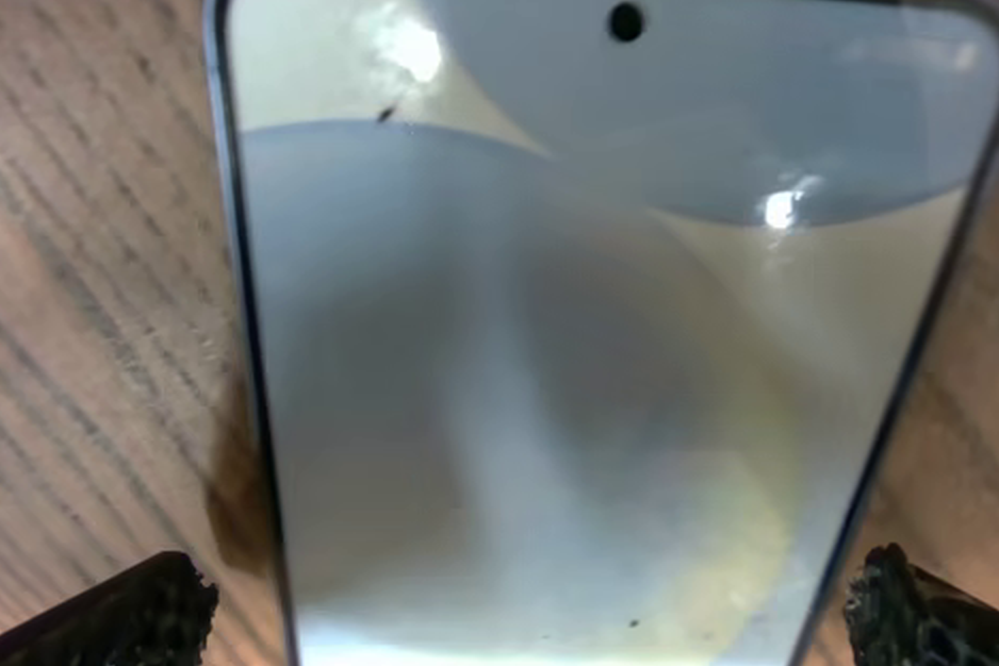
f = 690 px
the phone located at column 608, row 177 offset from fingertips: 8 mm to the right, 56 mm up, 5 mm forward
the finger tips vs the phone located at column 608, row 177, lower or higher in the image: lower
